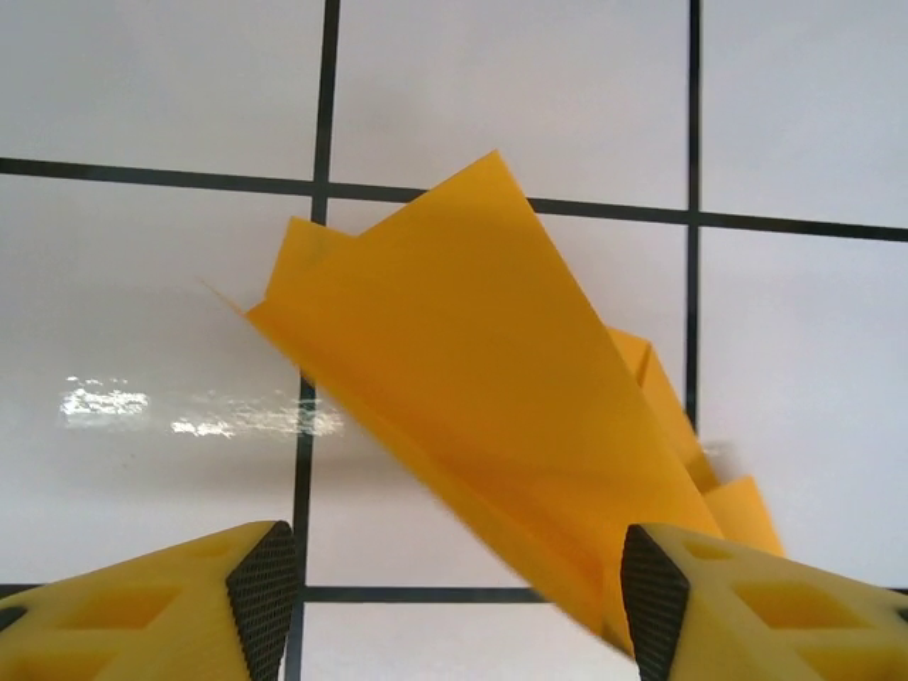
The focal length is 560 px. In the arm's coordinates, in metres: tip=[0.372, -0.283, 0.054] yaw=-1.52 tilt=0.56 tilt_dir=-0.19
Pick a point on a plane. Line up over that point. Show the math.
Plane: pixel (468, 383)
Where the gripper would land: (431, 495)
Error right in the picture ≈ 0.009 m
Error up in the picture ≈ 0.028 m
Picture right, in the arm's axes = (cos(yaw), sin(yaw)) = (cos(-1.52), sin(-1.52)) = (0.051, -0.999)
Picture up, in the arm's axes = (-sin(yaw), cos(yaw)) = (0.999, 0.051)
Move = error right * picture right + error up * picture up = 0.009 * (0.051, -0.999) + 0.028 * (0.999, 0.051) = (0.028, -0.008) m
Goal = tip + move = (0.372, -0.283) + (0.028, -0.008) = (0.400, -0.291) m
Length of the move = sqrt(0.028^2 + (-0.008)^2) = 0.029 m
Lined up to begin with (within 0.02 m)? 0.029 >= 0.02, so no
